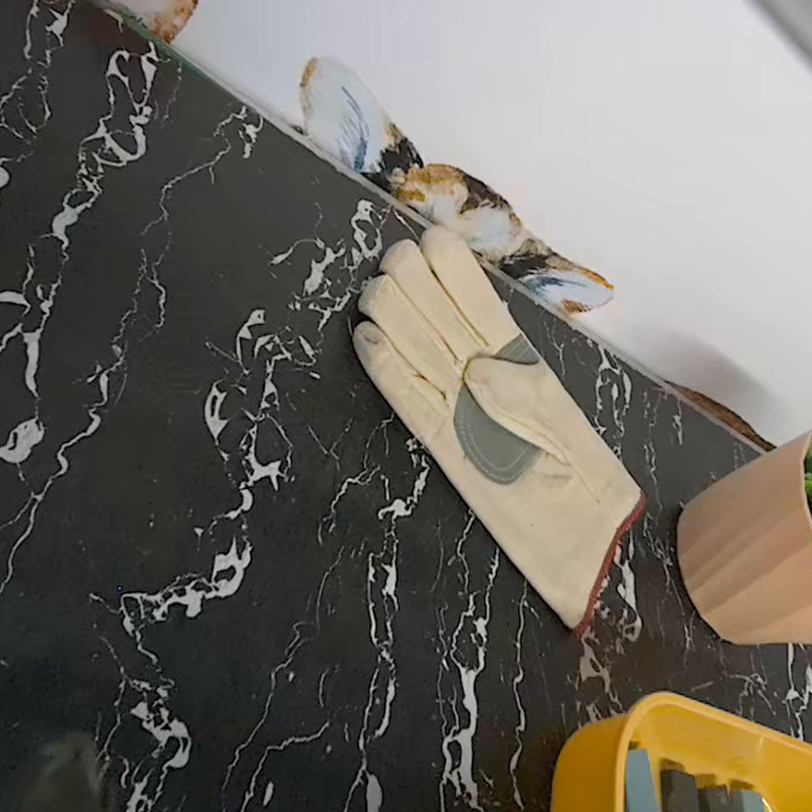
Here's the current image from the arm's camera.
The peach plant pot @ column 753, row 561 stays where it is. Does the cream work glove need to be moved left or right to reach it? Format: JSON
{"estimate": "right"}
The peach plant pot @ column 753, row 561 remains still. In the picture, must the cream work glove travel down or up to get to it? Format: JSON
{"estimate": "down"}
